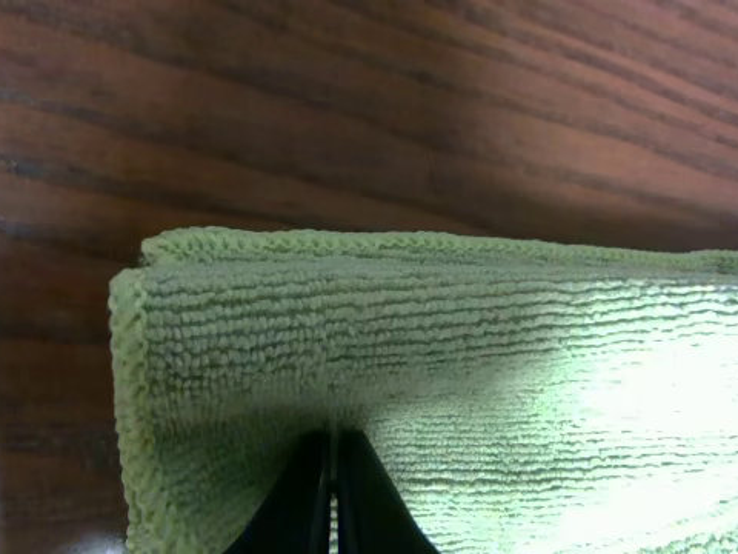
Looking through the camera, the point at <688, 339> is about 0.114 meters away.
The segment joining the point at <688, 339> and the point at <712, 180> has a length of 0.055 meters.
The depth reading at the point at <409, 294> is 0.087 meters.
